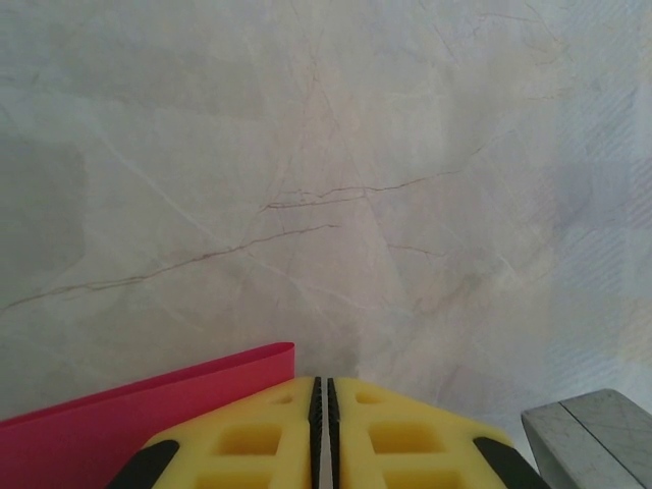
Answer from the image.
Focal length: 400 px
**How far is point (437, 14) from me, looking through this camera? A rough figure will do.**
12 cm.

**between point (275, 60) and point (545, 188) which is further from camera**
Point (545, 188).

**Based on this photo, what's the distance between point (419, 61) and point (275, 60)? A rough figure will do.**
5 cm.

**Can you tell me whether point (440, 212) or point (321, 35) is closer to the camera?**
Point (321, 35).

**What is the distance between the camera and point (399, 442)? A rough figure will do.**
7 cm.

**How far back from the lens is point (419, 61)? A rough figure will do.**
11 cm.

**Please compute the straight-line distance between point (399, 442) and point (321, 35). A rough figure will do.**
9 cm.

